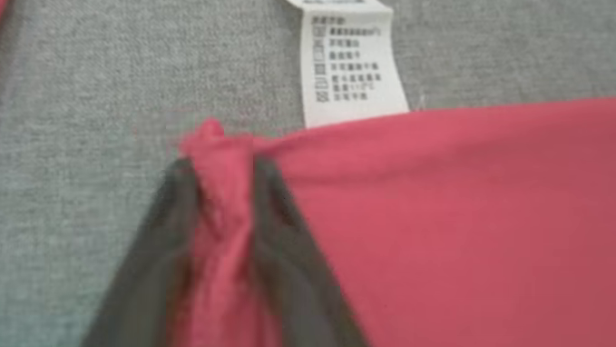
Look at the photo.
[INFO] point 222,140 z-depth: 98 mm
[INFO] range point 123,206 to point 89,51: 41 mm
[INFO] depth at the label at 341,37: 117 mm
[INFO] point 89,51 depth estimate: 100 mm
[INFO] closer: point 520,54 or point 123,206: Point 123,206
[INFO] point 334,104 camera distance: 110 mm
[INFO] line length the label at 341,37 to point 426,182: 42 mm
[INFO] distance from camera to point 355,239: 98 mm
